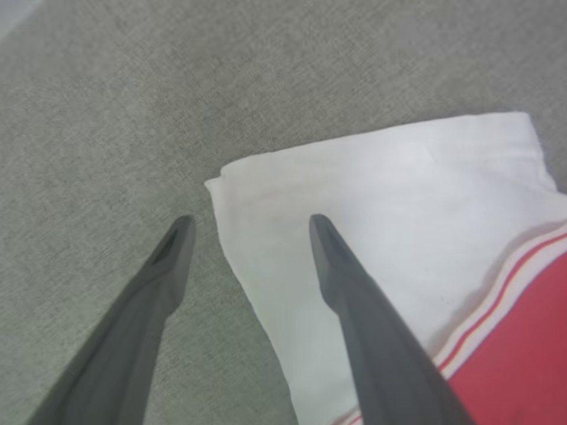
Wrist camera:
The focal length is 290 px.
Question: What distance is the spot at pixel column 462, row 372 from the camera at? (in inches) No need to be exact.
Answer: 6 in

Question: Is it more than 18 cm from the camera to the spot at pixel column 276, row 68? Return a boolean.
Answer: False

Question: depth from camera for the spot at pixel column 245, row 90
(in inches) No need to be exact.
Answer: 5 in

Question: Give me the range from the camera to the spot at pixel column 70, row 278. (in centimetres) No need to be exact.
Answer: 12 cm

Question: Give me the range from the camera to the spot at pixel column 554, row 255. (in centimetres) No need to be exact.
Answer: 14 cm

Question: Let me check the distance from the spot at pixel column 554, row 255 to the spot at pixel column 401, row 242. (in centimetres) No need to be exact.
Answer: 7 cm

